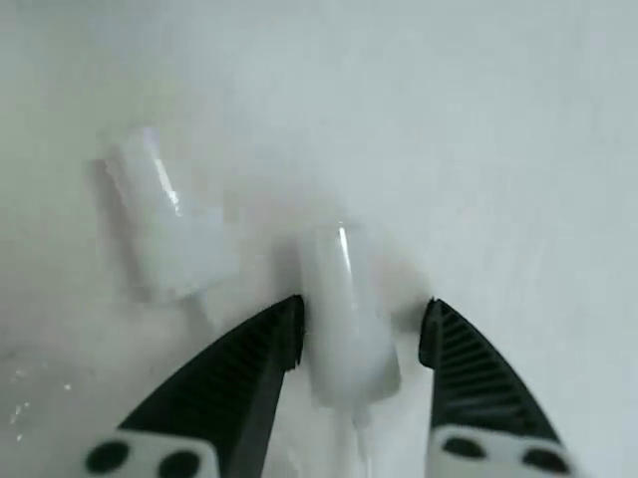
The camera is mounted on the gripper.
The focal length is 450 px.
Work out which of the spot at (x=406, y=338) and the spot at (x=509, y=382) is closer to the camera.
The spot at (x=509, y=382)
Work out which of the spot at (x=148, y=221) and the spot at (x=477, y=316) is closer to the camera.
The spot at (x=148, y=221)
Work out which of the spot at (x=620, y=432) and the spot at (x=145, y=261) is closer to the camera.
The spot at (x=145, y=261)
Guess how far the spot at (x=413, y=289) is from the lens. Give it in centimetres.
Around 15.2 centimeters
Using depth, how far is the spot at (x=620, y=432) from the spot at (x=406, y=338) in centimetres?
Around 8.9 centimeters
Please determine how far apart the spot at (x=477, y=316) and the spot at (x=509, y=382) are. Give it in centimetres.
Around 5.9 centimeters
